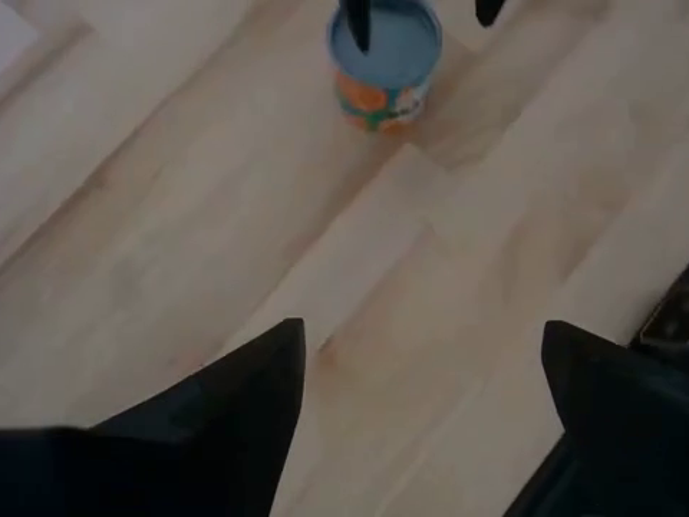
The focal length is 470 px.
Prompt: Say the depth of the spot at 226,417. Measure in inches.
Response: I'd estimate 2.6 inches.

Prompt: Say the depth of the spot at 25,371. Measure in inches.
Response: I'd estimate 12.1 inches.

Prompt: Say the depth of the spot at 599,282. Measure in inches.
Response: I'd estimate 11.6 inches.

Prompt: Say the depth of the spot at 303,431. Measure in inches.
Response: I'd estimate 11.6 inches.

